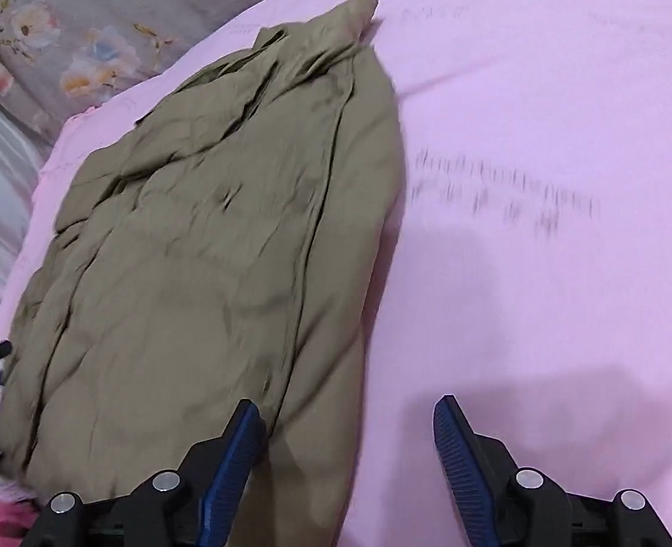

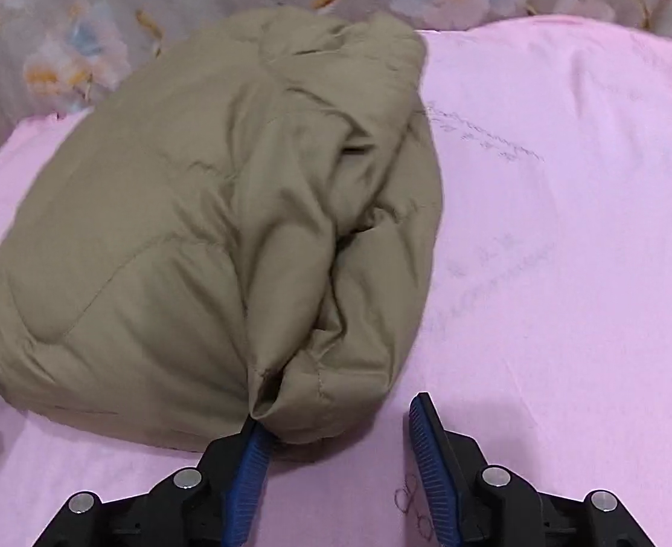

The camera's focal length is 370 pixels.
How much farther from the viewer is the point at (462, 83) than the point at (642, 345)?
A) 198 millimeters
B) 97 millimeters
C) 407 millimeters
A
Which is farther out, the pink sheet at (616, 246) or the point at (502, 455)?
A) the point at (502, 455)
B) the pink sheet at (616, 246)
B
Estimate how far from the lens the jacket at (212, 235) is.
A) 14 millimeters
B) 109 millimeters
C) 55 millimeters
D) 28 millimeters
B
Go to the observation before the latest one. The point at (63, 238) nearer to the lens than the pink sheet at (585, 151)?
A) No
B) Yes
A
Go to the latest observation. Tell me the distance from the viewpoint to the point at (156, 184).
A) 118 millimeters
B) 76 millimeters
A
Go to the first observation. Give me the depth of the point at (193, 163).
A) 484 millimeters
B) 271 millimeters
B
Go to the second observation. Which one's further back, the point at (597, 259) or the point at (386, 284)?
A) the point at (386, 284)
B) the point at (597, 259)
B
